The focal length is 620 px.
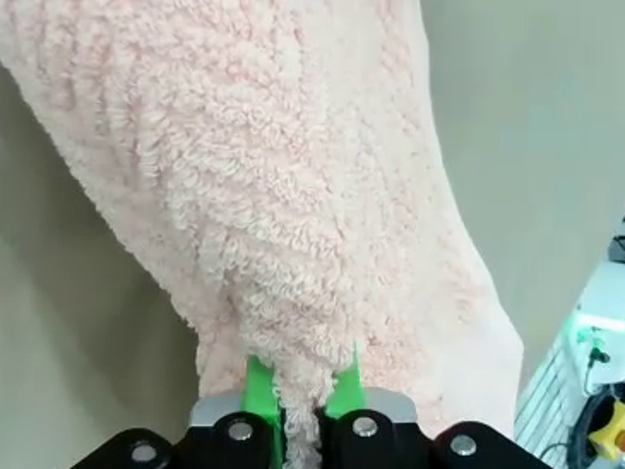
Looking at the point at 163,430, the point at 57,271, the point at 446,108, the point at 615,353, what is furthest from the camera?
the point at 615,353

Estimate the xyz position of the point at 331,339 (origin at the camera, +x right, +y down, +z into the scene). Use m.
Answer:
(0.004, 0.024, 0.137)

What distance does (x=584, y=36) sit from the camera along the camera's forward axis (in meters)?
0.564

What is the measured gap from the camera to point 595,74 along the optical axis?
22.70 inches

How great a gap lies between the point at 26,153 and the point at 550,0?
18.61 inches

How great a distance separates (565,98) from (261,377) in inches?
18.59

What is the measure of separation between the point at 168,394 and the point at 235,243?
0.118 meters

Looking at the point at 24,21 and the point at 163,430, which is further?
the point at 163,430

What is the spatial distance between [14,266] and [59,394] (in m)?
0.047

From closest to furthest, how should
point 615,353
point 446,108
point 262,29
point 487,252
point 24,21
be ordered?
point 24,21 < point 262,29 < point 446,108 < point 487,252 < point 615,353

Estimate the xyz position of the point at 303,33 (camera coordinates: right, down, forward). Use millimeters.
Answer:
(-2, -51, 151)

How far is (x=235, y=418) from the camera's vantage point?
0.372 ft

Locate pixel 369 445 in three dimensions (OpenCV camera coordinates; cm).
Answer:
(1.0, 3.8, 10.6)

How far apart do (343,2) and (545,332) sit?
389 millimetres

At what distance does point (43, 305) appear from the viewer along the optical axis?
19.4cm

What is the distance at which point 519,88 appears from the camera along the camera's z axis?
44.3 cm

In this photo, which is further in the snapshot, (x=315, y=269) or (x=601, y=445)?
(x=601, y=445)

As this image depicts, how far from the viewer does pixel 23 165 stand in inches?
7.38

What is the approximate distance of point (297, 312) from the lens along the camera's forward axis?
0.137 m

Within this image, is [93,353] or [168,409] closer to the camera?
[93,353]

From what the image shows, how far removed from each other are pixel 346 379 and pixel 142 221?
0.193 feet

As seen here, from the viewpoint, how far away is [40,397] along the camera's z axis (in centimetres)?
19.3

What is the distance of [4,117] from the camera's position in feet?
0.597
